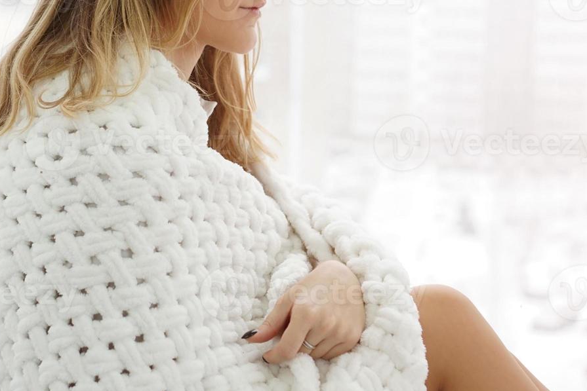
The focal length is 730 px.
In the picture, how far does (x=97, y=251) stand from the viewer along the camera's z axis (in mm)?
765

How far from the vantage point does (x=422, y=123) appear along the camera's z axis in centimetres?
136

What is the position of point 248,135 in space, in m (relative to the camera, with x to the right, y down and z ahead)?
(-0.07, -0.10, 1.18)

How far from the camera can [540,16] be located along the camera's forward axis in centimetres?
131

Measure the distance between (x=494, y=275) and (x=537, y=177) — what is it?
199 mm

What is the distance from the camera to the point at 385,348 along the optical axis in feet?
2.87

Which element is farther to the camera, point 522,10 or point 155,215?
point 522,10

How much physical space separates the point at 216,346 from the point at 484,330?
14.0 inches

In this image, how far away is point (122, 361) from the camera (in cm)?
76

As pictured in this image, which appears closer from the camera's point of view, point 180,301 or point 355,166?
point 180,301

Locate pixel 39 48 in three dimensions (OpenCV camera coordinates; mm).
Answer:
(-322, -186, 903)

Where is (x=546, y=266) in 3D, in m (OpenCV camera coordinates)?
(0.48, 0.13, 1.39)

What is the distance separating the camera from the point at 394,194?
138 centimetres

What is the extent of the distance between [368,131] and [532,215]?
34 centimetres

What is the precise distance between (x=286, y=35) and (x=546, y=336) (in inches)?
30.1

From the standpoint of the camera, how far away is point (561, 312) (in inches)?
55.7

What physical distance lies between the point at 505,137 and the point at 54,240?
87cm

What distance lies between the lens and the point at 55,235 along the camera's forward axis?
77 centimetres

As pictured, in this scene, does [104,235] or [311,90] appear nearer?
[104,235]

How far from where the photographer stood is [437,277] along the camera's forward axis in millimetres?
1393

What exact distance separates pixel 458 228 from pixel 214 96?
20.7 inches
